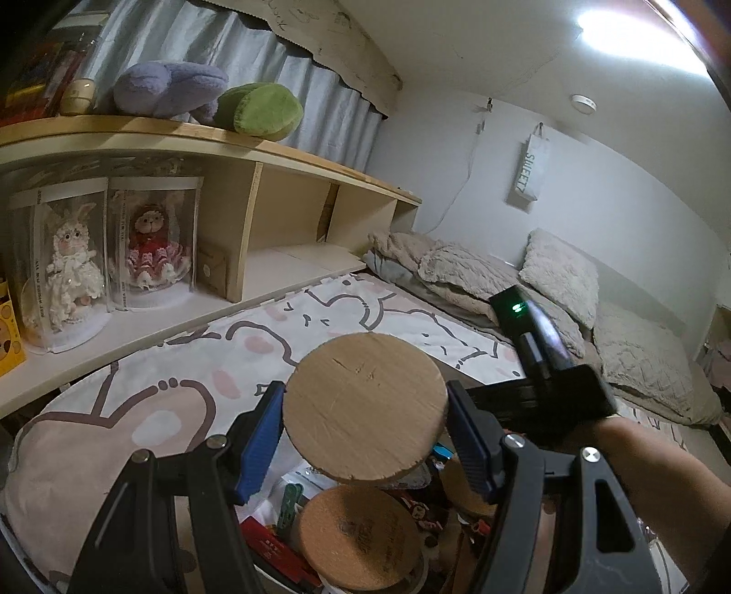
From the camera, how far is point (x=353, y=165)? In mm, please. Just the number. 1169
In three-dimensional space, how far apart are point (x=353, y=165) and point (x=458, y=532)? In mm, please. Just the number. 1328
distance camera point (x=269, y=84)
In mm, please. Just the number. 293
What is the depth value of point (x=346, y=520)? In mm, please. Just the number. 170
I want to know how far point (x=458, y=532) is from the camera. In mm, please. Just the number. 186
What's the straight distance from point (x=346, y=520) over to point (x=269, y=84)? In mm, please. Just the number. 524
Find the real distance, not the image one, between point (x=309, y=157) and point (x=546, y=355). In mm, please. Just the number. 498
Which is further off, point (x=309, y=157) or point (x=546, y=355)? point (x=309, y=157)
